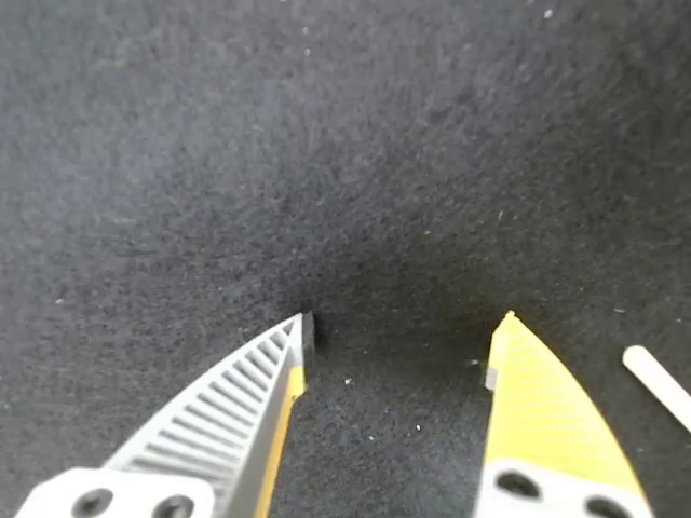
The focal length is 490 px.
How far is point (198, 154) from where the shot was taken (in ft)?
0.26

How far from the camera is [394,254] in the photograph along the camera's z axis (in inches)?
3.38

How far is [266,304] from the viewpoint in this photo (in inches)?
3.61

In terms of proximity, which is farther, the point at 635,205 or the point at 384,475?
the point at 384,475

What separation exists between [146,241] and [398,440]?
0.220 feet

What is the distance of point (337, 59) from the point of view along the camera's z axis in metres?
0.07

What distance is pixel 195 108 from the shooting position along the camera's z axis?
76 mm

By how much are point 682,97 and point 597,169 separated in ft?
0.05

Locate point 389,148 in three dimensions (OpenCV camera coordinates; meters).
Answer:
(0.007, -0.018, 0.077)

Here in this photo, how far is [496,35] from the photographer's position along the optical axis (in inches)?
2.71

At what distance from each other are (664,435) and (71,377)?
126 mm

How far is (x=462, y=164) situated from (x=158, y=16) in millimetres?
50

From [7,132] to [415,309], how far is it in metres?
0.07

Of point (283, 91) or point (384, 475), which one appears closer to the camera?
point (283, 91)

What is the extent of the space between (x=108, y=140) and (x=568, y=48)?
0.07m

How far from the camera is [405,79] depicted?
0.07m

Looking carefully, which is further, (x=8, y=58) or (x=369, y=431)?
(x=369, y=431)

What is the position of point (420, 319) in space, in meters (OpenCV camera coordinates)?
(0.014, 0.011, 0.093)

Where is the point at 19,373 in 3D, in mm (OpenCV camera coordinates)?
(-68, 24, 102)

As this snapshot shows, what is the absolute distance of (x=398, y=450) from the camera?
0.357 feet

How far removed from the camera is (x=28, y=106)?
7.7cm
